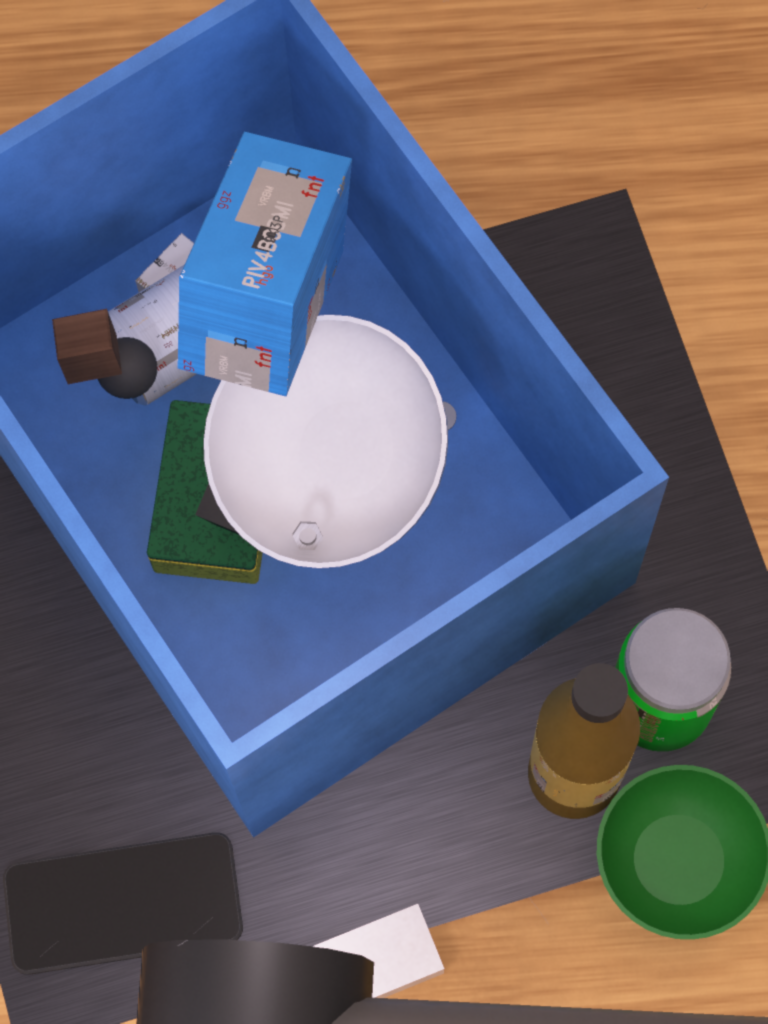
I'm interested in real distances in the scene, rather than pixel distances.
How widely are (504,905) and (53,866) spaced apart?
286 millimetres

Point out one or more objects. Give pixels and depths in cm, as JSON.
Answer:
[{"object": "block", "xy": [86, 346], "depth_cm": 146.0}, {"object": "bowl", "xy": [683, 852], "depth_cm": 149.3}]

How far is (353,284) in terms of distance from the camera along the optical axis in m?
1.615

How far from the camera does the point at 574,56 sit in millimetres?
1669

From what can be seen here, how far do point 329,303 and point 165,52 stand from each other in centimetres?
24.7

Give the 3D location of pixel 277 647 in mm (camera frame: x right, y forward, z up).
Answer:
(-69, 1539, -88)

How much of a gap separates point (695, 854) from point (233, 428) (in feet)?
1.302

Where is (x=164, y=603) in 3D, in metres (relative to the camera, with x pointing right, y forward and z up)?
(-0.144, 1.549, -0.060)

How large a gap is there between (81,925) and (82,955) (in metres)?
0.019

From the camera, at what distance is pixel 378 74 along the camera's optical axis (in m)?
1.667

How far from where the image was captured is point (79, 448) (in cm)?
158.2

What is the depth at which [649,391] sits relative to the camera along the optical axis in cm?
159.2

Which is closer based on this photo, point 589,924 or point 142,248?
point 589,924

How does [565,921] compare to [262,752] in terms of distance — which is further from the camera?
[565,921]

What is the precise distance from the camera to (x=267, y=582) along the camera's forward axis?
155.2 cm

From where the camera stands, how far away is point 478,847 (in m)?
1.500

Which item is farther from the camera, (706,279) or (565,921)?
(706,279)

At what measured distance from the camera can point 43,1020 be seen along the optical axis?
4.827 ft
